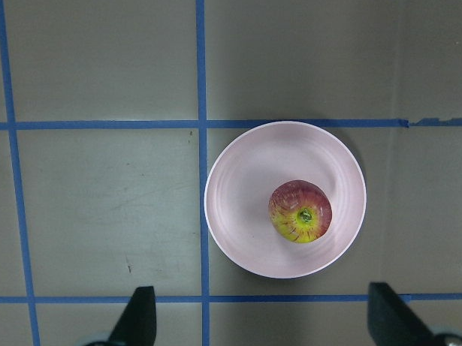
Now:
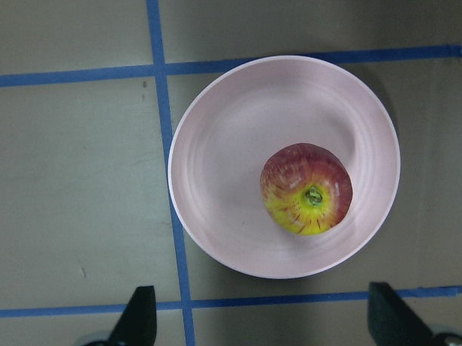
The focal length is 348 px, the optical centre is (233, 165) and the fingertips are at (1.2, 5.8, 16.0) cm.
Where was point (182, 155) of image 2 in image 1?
[214, 184]
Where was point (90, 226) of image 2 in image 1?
[139, 233]
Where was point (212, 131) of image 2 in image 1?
[236, 168]
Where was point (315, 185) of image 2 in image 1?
[307, 208]
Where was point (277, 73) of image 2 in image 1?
[284, 131]
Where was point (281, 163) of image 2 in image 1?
[284, 192]
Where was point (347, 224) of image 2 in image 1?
[329, 240]
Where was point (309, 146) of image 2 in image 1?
[304, 182]
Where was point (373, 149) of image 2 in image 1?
[348, 187]
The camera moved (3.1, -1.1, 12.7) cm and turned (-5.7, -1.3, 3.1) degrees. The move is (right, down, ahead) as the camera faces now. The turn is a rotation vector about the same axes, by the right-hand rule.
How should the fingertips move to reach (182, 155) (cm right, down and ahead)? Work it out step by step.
In image 1: (214, 184)
Lens distortion: small
Without the rotation = (214, 184) rotated by (5.7, 1.3, -3.1) degrees = (222, 150)
Disparity in x = 222 - 182 = 40 px
Pixels from centre = 222 - 233 = -11 px
Depth = (focal length * move right - pixels from centre * move ahead) / disparity = (348 * 3.1 - (-11) * 12.7) / 40 = (1078.8 - (-139.7)) / 40 = 1218.5 / 40 = 30.5 cm
Right of the camera = (x - centre x) * depth / focal length = (182 - 233) * 30.5 / 348 = -4.5 cm
Down from the camera = (y - centre y) * depth / focal length = (155 - 165) * 30.5 / 348 = -0.9 cm
From the fingertips = (right, down, depth) - fingertips = (-4.5, -0.9, 30.5) - (1.2, 5.8, 16.0) = (-5.7, -6.7, 14.5) cm
Between the fingers? no
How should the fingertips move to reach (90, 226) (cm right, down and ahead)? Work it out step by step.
In image 1: (139, 233)
Lens distortion: small
Without the rotation = (139, 233) rotated by (5.7, 1.3, -3.1) degrees = (152, 202)
Disparity in x = 152 - 90 = 62 px
Pixels from centre = 152 - 233 = -81 px
Depth = (focal length * move right - pixels from centre * move ahead) / disparity = (348 * 3.1 - (-81) * 12.7) / 62 = (1078.8 - (-1028.7)) / 62 = 2107.5 / 62 = 34.0 cm
Right of the camera = (x - centre x) * depth / focal length = (90 - 233) * 34.0 / 348 = -14.0 cm
Down from the camera = (y - centre y) * depth / focal length = (226 - 165) * 34.0 / 348 = 6.0 cm
From the fingertips = (right, down, depth) - fingertips = (-14.0, 6.0, 34.0) - (1.2, 5.8, 16.0) = (-15.2, 0.2, 18.0) cm
Between the fingers? no
